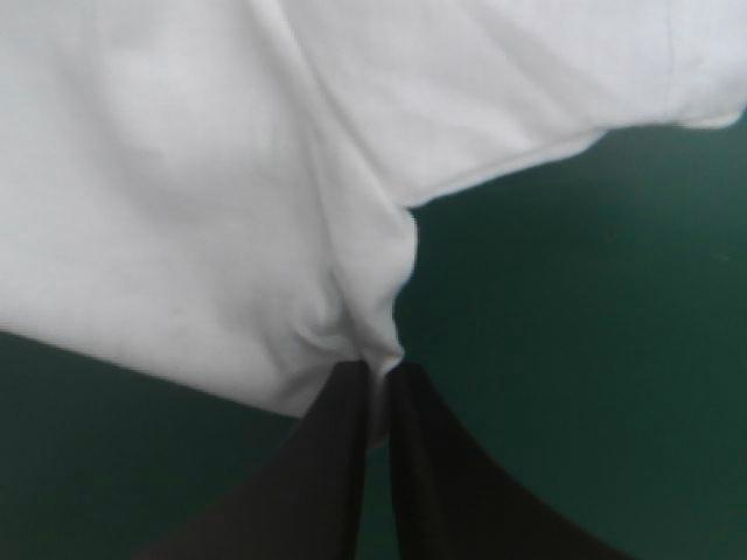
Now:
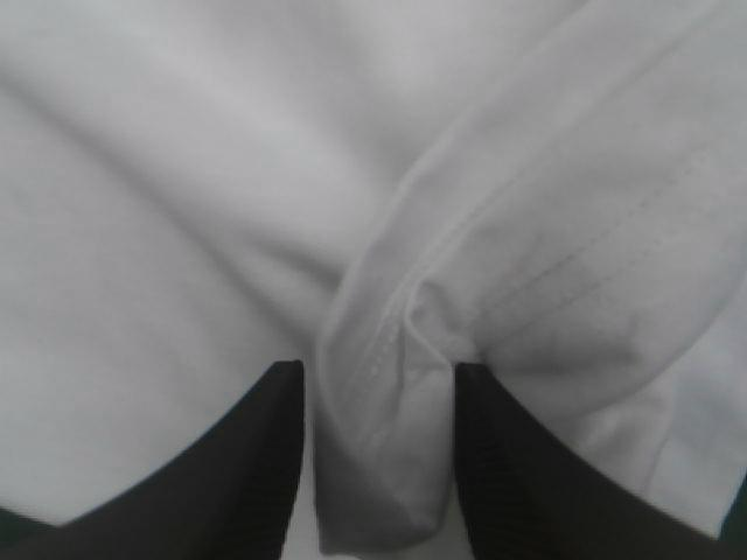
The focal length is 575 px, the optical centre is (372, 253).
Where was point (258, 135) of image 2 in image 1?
out of view
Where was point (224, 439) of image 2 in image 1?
on the gripper
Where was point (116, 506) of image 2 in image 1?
on the gripper
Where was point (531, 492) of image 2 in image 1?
on the gripper
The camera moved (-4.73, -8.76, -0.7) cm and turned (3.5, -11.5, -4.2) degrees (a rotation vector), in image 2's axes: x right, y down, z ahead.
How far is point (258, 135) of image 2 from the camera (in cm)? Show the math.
Same point in image 1: out of view, so can't triangulate
Depth ~ 12.3 cm
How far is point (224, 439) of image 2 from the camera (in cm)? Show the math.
Same point in image 1: it moves with the camera, so can't triangulate
Depth ~ 8.7 cm
